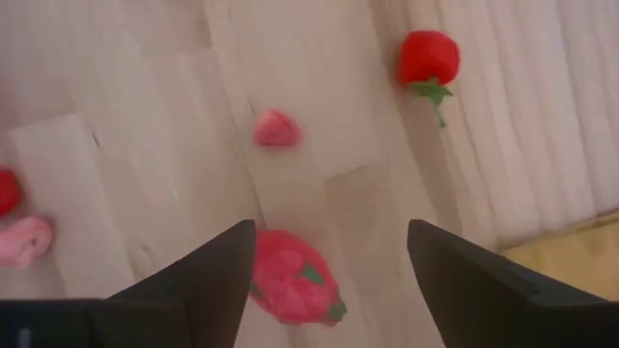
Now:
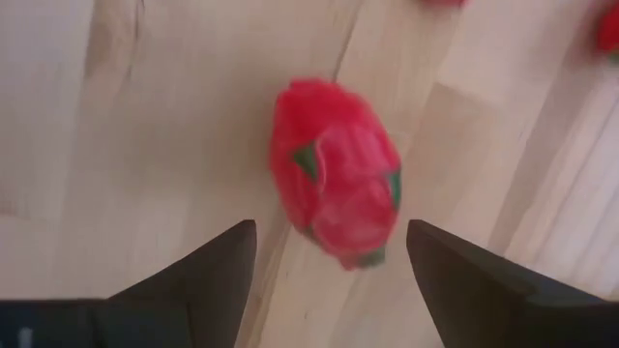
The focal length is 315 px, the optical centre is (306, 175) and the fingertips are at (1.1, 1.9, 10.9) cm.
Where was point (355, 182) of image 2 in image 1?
[283, 288]
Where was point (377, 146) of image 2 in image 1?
[296, 256]
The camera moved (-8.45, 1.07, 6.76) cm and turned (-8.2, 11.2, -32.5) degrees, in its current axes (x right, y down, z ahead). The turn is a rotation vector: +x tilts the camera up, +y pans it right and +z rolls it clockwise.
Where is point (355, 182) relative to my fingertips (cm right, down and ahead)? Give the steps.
Match in image 1: (283, 288)
Lens distortion: small
Without the rotation = (283, 288) rotated by (8.2, -11.2, 32.5) degrees = (178, 199)
Shift in x = 178 − 355 = -177 px
Pixels from centre = 178 − 306 = -128 px
Depth = (focal length × move right − pixels from centre × move ahead) / shift = (315 × (-8.45) − (-128) × 6.76) / (-177) = (-2661.75 − (-865.28)) / (-177) = -1796.47 / (-177) = 10.1 cm
Right of the camera = (x − centre x) × depth / focal length = (355 − 306) × 10.1 / 315 = 1.6 cm
Down from the camera = (y − centre y) × depth / focal length = (182 − 175) × 10.1 / 315 = 0.2 cm
Offset = (right, down, depth) − fingertips = (1.6, 0.2, 10.1) − (1.1, 1.9, 10.9) = (0.5, -1.7, -0.8) cm
Between the fingers? maybe
